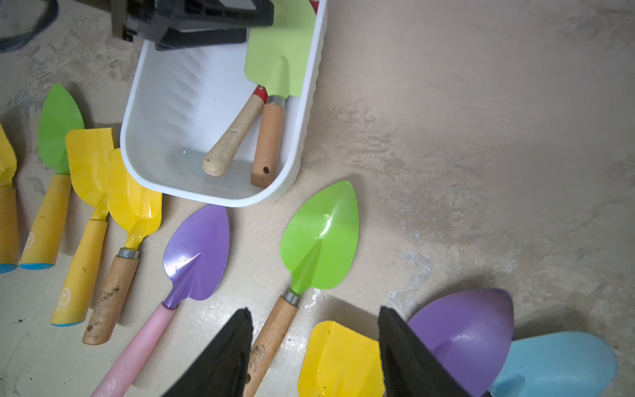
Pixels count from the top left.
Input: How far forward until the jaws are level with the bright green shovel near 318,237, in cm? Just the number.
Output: 12.5
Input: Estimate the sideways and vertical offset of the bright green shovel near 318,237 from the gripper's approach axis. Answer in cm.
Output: 0.4 right and 4.9 down
